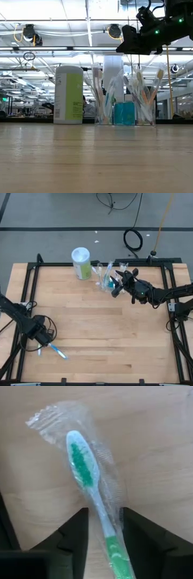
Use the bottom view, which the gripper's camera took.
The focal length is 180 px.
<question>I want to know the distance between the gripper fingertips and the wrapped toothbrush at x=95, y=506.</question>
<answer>0.5 inches.</answer>
